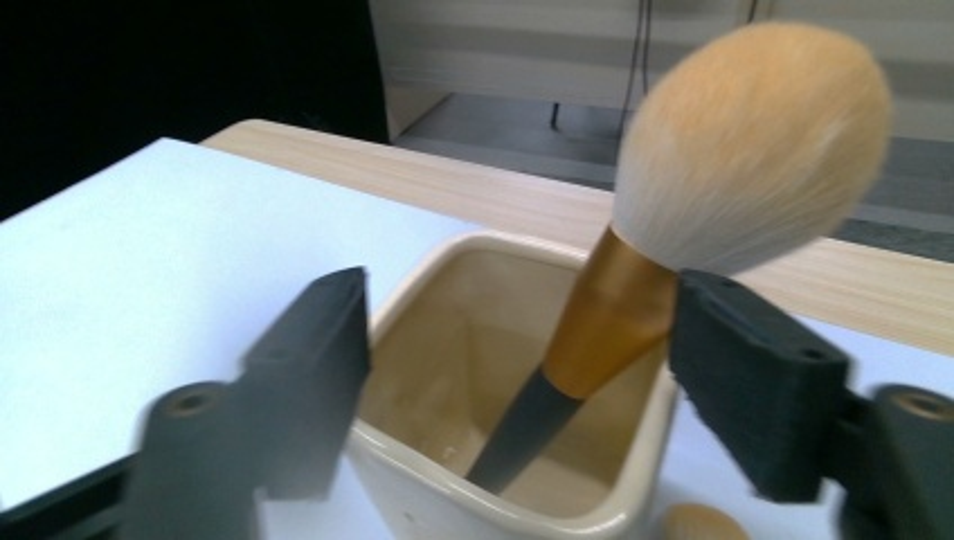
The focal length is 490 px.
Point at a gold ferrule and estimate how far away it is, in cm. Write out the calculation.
Pixel: (615, 322)
Edge pixels: (568, 299), (653, 348)
Apparent size = √((653 − 568)² + (348 − 299)²) = 98 px
Physical size ≈ 2.5 cm
Distance from the camera = focal length × physical size / apparent size = 490 × 2.5 / 98 = 12.5 cm
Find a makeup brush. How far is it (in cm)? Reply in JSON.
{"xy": [757, 140], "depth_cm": 8.9}
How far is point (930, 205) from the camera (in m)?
1.257
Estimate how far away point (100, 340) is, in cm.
30.2
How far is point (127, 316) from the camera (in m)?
0.317
